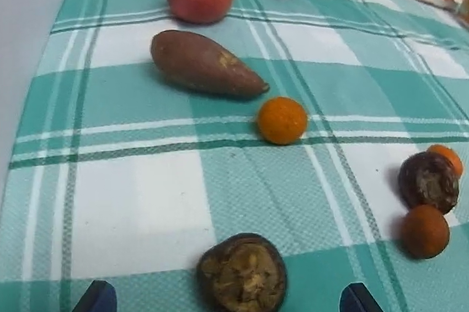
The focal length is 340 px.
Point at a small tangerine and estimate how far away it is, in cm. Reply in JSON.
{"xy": [282, 120], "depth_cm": 20.4}
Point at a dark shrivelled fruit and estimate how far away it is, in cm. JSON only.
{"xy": [242, 285], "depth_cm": 14.0}
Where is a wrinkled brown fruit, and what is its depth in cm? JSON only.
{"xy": [430, 182], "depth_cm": 18.9}
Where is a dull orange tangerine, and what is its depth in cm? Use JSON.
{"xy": [425, 231], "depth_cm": 16.6}
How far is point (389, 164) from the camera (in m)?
0.221
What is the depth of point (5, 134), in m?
0.183
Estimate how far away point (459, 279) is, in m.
0.173
